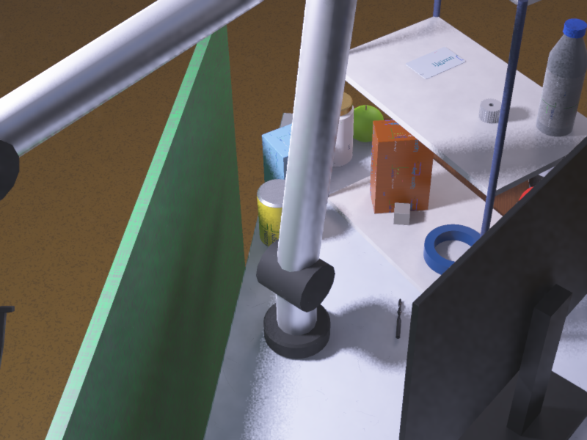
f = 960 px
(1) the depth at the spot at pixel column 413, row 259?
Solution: 1.69 m
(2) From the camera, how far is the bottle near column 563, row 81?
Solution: 1.37 m
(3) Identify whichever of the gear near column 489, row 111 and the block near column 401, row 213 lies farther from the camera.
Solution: the block
